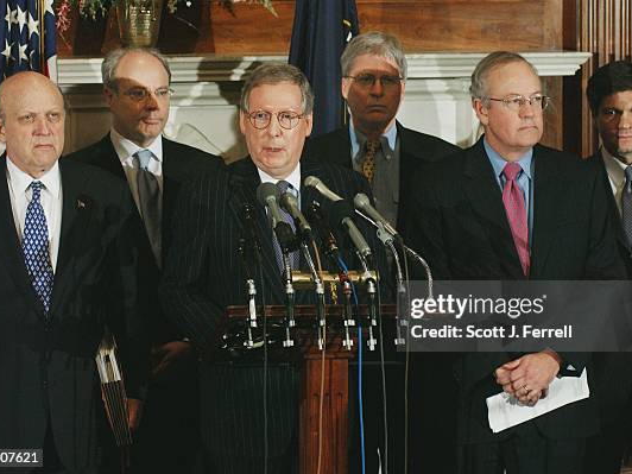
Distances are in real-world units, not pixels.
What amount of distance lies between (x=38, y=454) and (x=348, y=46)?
2616 mm

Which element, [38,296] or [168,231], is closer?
[38,296]

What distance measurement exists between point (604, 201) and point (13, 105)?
6.47 ft

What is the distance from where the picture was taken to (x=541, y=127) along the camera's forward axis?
865 cm

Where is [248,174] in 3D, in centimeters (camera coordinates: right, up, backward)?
(-22, 20, -833)

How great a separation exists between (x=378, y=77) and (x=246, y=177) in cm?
175

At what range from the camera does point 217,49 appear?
40.3 ft

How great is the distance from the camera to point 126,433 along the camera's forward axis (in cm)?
835

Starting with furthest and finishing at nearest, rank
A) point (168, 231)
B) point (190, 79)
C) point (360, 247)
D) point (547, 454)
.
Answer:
1. point (190, 79)
2. point (168, 231)
3. point (547, 454)
4. point (360, 247)

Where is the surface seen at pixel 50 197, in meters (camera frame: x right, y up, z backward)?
(-0.86, 0.13, -8.42)

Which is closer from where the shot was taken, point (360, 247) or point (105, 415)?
point (360, 247)

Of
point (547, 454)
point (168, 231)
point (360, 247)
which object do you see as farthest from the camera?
point (168, 231)

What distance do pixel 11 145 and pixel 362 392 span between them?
1759 mm

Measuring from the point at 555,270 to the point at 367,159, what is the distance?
186 centimetres

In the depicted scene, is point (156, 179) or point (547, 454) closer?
point (547, 454)

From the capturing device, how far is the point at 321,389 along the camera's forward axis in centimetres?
662

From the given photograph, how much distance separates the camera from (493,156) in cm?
861

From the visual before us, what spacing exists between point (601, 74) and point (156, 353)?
2036mm

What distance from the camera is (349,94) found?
9945 mm

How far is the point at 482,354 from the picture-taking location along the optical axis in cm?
806

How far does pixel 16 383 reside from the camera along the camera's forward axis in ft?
26.7

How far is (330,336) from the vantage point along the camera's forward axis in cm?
661

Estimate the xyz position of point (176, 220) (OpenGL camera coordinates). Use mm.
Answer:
(-446, 53, -8268)
